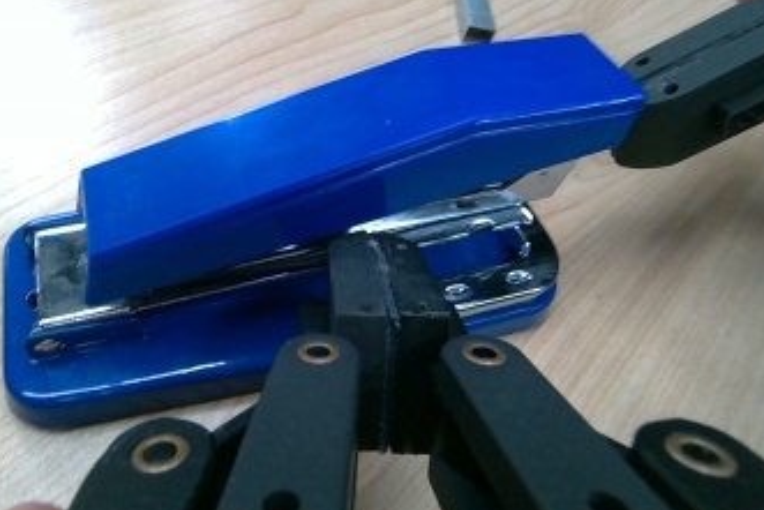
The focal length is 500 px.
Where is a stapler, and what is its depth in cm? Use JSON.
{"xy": [165, 282], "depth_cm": 9.3}
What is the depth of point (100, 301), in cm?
9.1
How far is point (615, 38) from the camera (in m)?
0.240
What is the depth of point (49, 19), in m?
0.183
